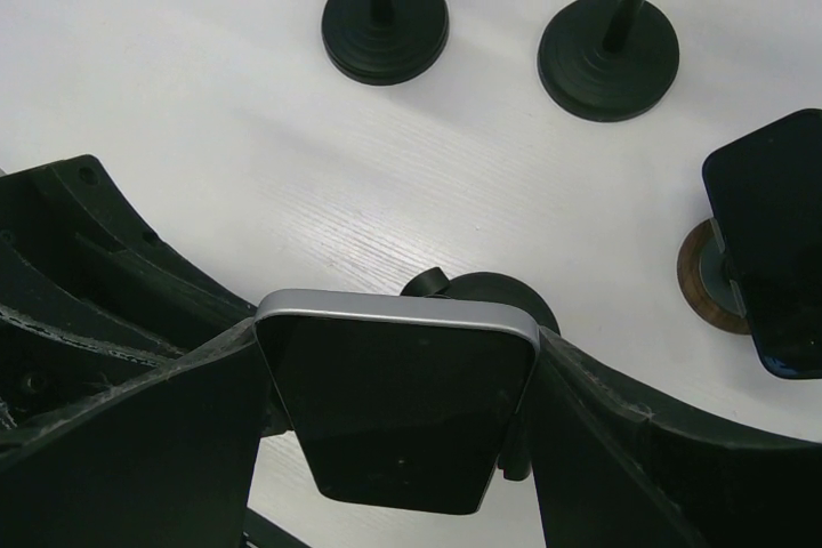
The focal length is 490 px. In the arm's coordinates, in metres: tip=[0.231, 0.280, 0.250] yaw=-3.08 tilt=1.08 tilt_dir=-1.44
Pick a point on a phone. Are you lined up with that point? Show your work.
Phone: pixel (400, 370)
Spot straight below the gripper: (393, 332)
Error right in the image ≈ 0.005 m
Error up in the image ≈ -0.011 m
Image right, in the arm's axes = (cos(yaw), sin(yaw)) = (cos(-3.08), sin(-3.08)) = (-0.998, -0.062)
Image up, in the arm's axes = (-sin(yaw), cos(yaw)) = (0.062, -0.998)
Move = error right * image right + error up * image up = 0.005 * (-0.998, -0.062) + (-0.011) * (0.062, -0.998) = (-0.006, 0.011) m
Target = tip + move = (0.231, 0.280) + (-0.006, 0.011) = (0.225, 0.291) m
Length of the move = sqrt((-0.006)^2 + 0.011^2) = 0.013 m
Lined up (within 0.02 m)? 0.013 < 0.02, so yes
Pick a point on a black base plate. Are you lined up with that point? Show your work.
Black base plate: pixel (383, 54)
Spot straight below the gripper: (393, 332)
Error right in the image ≈ -0.041 m
Error up in the image ≈ 0.254 m
Image right, in the arm's axes = (cos(yaw), sin(yaw)) = (cos(-3.08), sin(-3.08)) = (-0.998, -0.062)
Image up, in the arm's axes = (-sin(yaw), cos(yaw)) = (0.062, -0.998)
Move = error right * image right + error up * image up = -0.041 * (-0.998, -0.062) + 0.254 * (0.062, -0.998) = (0.057, -0.251) m
Target = tip + move = (0.231, 0.280) + (0.057, -0.251) = (0.288, 0.029) m
Length of the move = sqrt(0.057^2 + (-0.251)^2) = 0.257 m
Lined up (within 0.02 m)? 0.257 >= 0.02, so no
